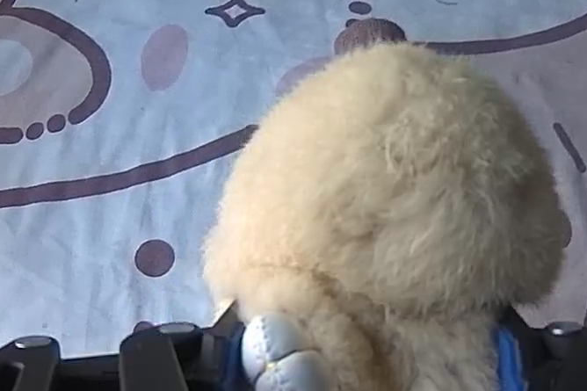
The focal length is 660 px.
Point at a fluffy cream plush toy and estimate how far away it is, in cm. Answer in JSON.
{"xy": [391, 184], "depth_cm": 11.7}
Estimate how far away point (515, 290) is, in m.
0.12
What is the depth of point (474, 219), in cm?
11.7
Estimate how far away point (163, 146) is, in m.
0.36
